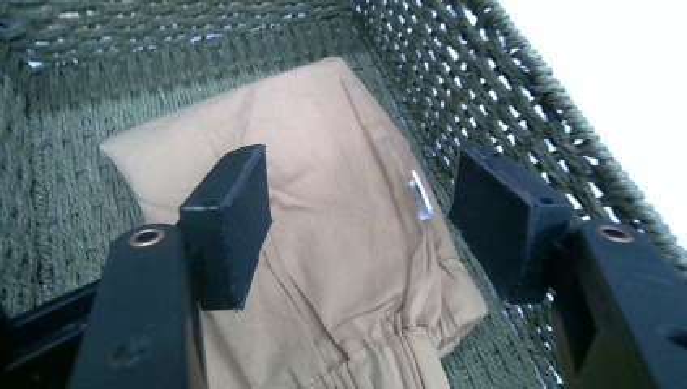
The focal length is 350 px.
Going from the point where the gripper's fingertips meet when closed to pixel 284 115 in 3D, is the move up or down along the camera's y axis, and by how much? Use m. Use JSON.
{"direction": "up", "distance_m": 0.045}

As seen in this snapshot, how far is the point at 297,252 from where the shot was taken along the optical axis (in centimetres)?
19.2

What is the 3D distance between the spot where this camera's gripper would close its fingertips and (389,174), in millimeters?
106

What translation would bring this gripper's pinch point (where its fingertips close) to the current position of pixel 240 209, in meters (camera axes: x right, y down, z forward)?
(-0.030, 0.008, -0.021)

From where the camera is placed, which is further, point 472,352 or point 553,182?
point 472,352

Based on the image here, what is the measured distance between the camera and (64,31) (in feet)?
0.756

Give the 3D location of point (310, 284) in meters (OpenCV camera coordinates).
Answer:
(-0.017, 0.046, 0.182)

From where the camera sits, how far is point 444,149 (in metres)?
0.236

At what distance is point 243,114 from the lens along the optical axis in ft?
0.714

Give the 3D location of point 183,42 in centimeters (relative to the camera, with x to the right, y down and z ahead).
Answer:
(-12.5, -11.8, 27.2)

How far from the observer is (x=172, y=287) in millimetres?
61

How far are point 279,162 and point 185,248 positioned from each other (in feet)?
0.463

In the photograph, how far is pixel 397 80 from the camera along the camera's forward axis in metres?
0.270

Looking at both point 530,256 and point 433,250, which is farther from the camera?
point 433,250

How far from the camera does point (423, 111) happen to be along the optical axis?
0.815 ft

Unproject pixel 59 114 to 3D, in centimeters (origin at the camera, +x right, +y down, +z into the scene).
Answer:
(-19.6, -5.5, 23.9)

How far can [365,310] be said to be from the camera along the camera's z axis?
6.87 inches

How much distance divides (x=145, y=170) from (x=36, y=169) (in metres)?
0.091

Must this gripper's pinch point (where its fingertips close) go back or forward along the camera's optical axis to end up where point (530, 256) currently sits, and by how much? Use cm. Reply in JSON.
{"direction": "back", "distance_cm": 2.8}

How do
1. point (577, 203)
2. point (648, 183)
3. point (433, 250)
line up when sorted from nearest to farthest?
1. point (577, 203)
2. point (433, 250)
3. point (648, 183)

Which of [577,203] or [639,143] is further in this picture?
[639,143]

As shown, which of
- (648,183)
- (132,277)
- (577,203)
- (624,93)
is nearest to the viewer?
(132,277)

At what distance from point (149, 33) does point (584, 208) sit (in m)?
0.292

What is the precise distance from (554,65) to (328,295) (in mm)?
301

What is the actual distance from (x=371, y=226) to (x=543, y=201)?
127 mm

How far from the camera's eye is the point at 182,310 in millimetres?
56

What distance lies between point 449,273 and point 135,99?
0.794 feet
